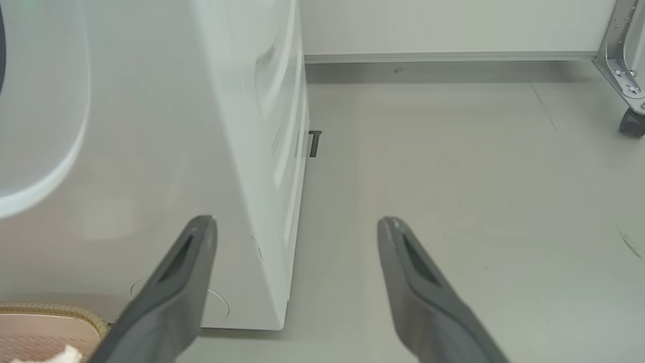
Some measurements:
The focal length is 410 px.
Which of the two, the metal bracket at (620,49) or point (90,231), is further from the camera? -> The metal bracket at (620,49)
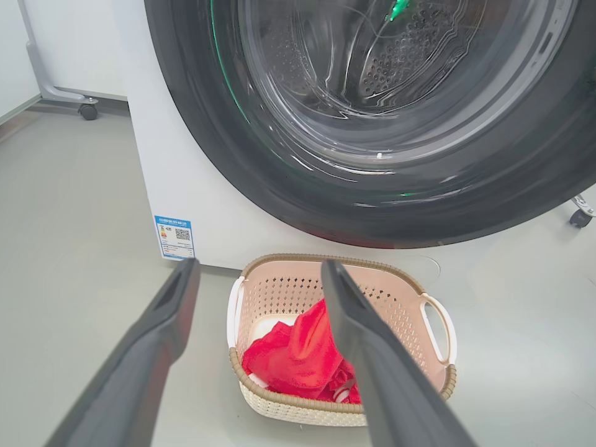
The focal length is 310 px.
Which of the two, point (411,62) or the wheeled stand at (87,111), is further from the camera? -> The wheeled stand at (87,111)
